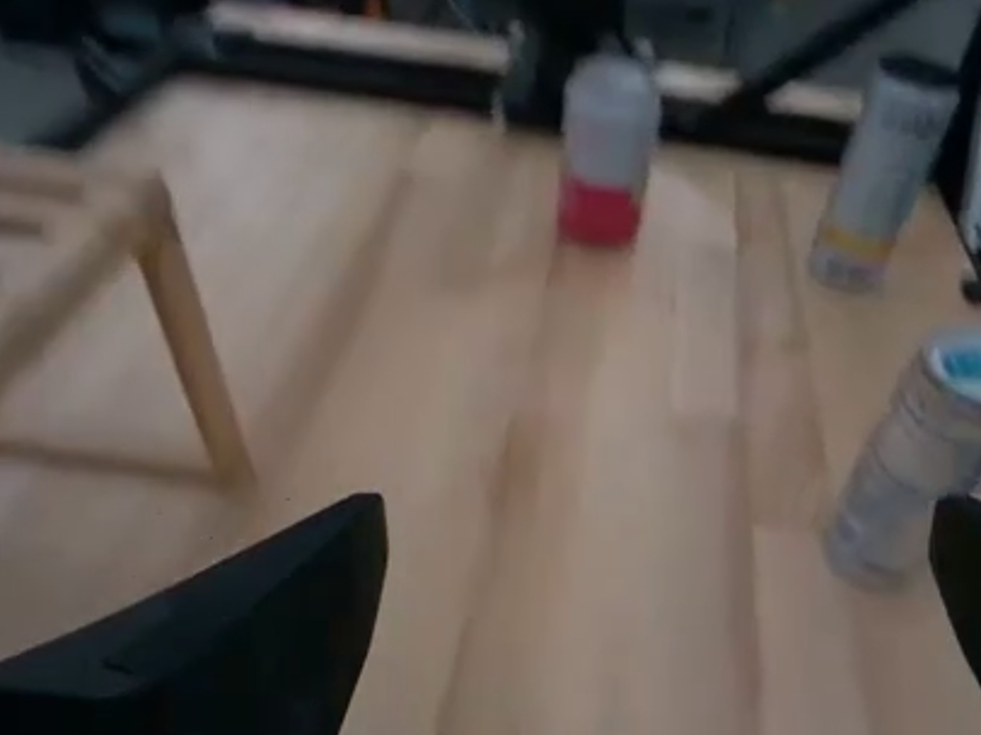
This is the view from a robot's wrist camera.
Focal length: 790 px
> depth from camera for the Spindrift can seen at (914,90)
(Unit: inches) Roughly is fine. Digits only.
19
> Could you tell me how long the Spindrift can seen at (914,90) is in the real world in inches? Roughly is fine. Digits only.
6
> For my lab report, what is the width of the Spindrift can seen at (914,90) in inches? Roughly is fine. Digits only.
2
